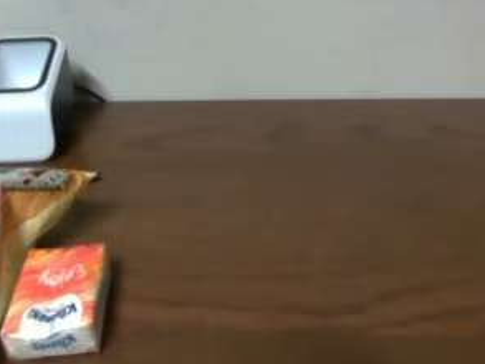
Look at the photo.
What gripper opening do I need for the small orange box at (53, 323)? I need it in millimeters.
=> About 53 millimeters
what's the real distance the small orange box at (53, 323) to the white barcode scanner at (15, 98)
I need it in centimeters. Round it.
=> About 26 centimeters
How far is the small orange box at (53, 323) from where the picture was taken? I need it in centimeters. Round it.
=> About 29 centimeters
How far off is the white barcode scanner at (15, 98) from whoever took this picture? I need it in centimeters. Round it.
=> About 48 centimeters
